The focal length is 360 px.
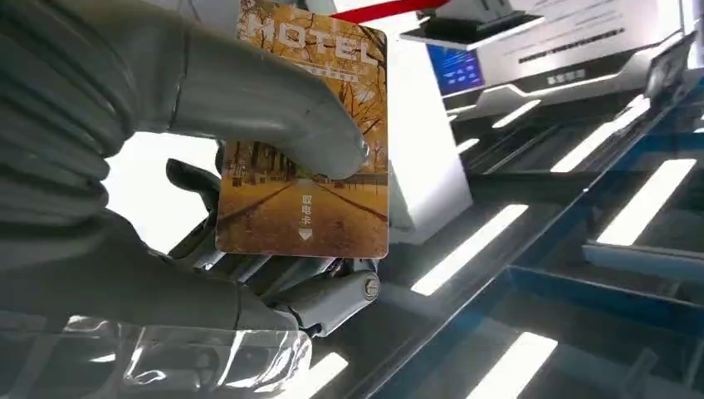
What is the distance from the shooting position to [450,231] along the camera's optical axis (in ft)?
11.928

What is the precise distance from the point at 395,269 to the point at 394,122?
1.364 m

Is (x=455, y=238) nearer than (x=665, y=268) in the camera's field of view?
No

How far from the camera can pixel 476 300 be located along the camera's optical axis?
7.475 feet

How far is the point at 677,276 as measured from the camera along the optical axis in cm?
200.5

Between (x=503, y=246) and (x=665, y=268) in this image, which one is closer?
(x=665, y=268)

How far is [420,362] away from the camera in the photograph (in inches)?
81.78

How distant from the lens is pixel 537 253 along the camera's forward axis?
2493 millimetres

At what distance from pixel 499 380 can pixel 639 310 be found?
863 millimetres

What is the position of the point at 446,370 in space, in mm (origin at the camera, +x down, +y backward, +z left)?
(999, -2129, -557)

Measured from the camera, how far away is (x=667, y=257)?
2.011 meters

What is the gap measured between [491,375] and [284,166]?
2.180m

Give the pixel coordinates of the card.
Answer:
(305, 218)

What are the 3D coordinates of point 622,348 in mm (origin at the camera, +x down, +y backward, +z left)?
(779, -1895, -1437)

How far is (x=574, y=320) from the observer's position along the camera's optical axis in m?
2.130

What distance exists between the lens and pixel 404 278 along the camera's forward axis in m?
3.199

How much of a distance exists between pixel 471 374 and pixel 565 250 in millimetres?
1155

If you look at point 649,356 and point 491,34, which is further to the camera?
point 649,356
